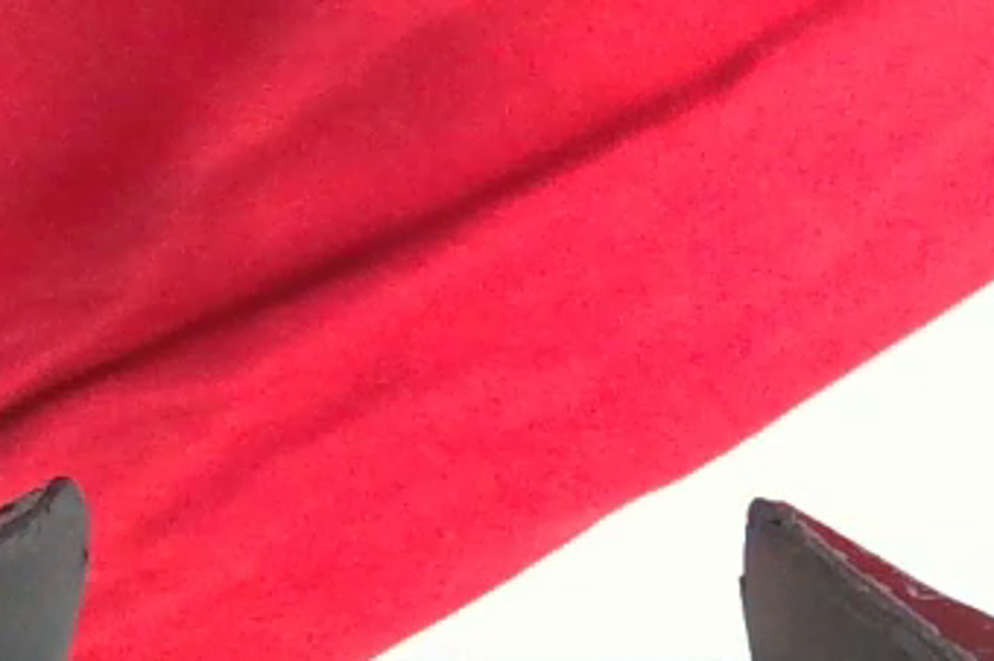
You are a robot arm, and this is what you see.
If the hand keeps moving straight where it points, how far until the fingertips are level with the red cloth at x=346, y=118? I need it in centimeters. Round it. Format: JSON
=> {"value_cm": 9}
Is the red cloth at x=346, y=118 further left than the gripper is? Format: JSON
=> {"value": true}
